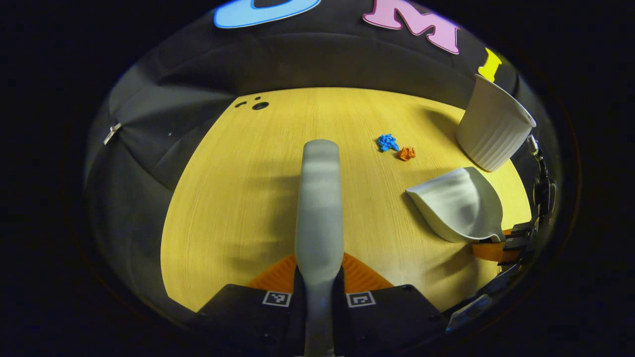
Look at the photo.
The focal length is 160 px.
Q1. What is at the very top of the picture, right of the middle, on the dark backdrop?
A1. It is a large pink letter M.

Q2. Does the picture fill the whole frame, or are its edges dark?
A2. The edges are dark, with the scene showing inside a rounded fisheye view.

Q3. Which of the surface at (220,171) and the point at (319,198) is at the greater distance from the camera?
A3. The surface at (220,171), it's more distant.

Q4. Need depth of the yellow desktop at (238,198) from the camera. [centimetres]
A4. Maybe 23.6 cm.

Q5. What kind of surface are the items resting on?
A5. They are on a light, yellowish tabletop that looks like wood.

